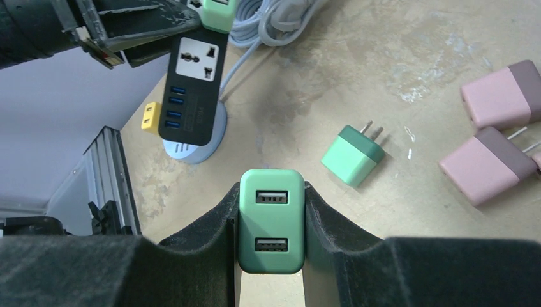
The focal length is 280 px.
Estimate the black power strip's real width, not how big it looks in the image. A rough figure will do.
47 millimetres.
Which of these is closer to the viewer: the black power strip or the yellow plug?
The black power strip.
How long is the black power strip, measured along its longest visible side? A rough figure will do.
105 millimetres.
